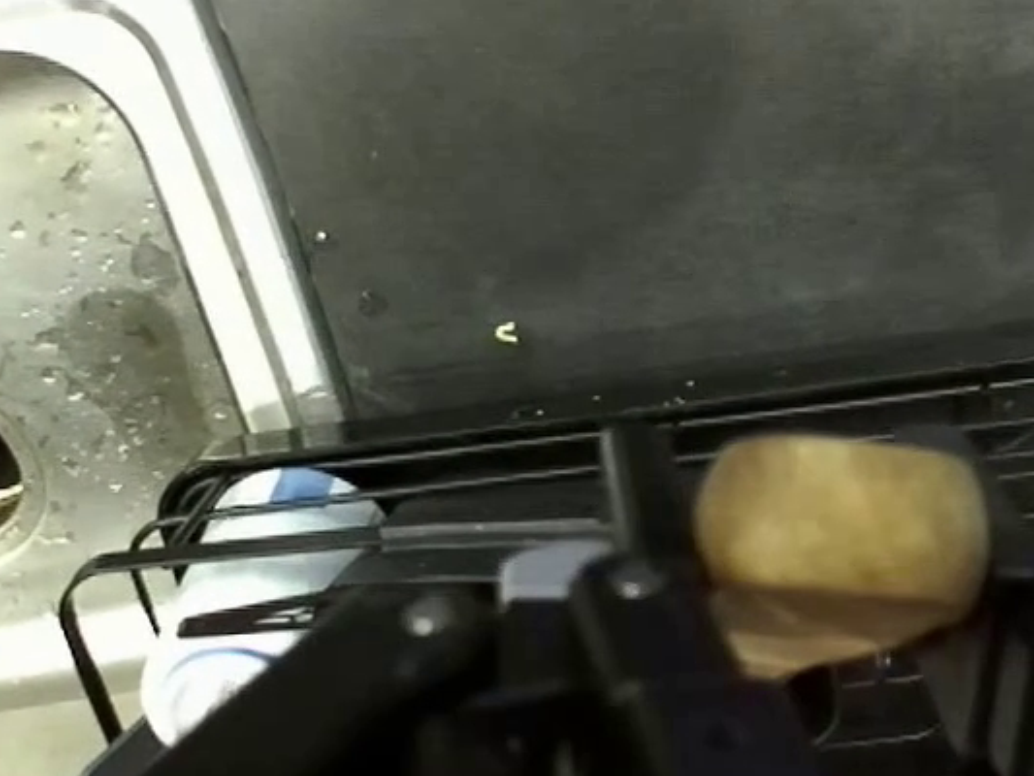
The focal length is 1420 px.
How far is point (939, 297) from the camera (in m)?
0.529
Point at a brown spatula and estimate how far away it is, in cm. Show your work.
Position in the image: (842, 518)
Edge pixels: (821, 434), (876, 655)
Size in the image = sqrt((876 - 821)^2 + (655 - 434)^2) = 228 px
Physical size: about 2.3 cm
Distance = focal length * physical size / size in the image = 1420 * 2.3 / 228 = 14.3 cm
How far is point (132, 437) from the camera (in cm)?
73.4
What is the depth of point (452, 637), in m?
0.117
